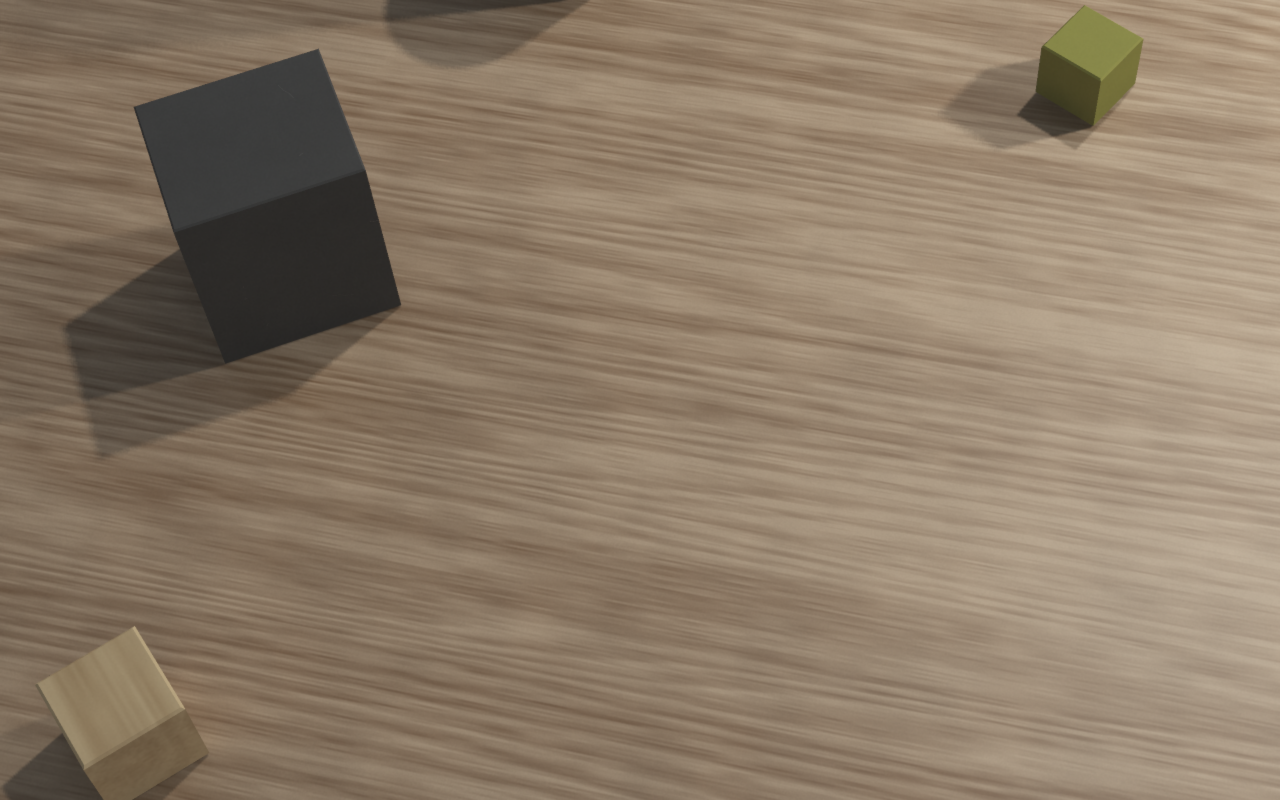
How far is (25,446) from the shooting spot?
961 mm

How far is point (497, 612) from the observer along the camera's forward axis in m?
0.904

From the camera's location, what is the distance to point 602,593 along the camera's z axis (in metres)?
0.906

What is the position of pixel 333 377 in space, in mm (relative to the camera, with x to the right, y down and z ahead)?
(-133, -10, 971)

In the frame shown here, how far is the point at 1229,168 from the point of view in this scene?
1.002 metres

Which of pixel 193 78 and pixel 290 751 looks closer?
pixel 290 751

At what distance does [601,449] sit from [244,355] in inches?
6.52

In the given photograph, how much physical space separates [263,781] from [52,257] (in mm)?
285

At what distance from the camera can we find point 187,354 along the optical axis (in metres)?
0.982

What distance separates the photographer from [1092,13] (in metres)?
1.013

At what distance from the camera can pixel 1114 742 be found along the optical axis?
85.7cm

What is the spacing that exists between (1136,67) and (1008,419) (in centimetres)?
19.3

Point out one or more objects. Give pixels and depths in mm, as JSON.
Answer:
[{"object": "cube", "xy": [1088, 65], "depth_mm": 997}, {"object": "block", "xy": [122, 718], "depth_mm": 841}]

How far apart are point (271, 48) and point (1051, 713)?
49.2cm

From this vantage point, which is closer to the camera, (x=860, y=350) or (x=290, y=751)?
(x=290, y=751)

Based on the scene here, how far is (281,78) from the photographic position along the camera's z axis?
937mm

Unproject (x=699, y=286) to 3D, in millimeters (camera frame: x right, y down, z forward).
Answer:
(26, -50, 985)
